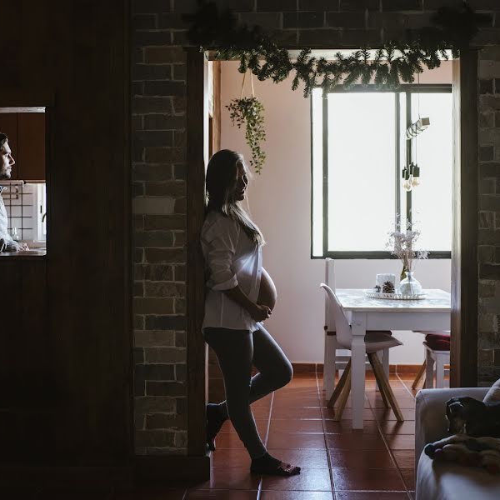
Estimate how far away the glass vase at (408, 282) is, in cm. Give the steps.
Endpoints: (406, 271), (406, 296)
True span ~ 17.9 cm
Span in the image = 296 - 271 = 25 px
Focal length ~ 710 px
Depth = focal length * true span / span in the image = 710 * 17.9 / 25 = 508.4 cm
